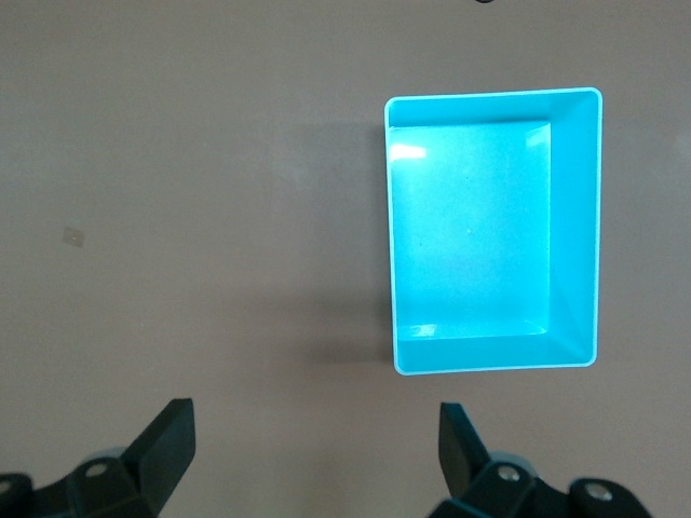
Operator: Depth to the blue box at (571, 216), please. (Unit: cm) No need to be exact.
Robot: 52 cm.
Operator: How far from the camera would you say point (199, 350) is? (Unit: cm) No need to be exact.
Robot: 60 cm.
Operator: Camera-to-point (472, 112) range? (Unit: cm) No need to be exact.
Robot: 51 cm.
